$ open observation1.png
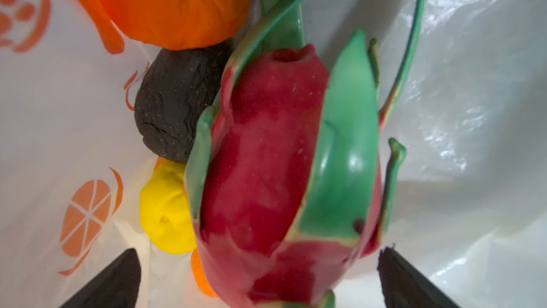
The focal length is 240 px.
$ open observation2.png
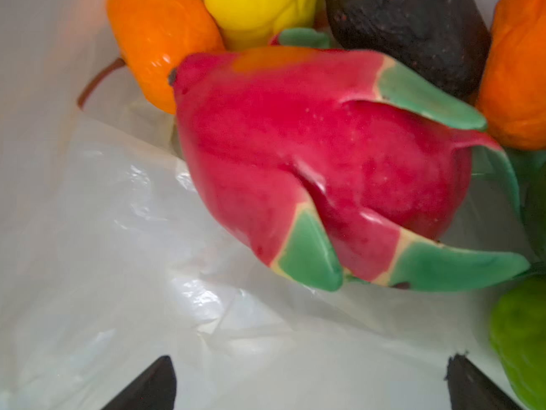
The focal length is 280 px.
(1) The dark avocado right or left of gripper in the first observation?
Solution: Left.
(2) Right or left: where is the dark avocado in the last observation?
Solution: Right.
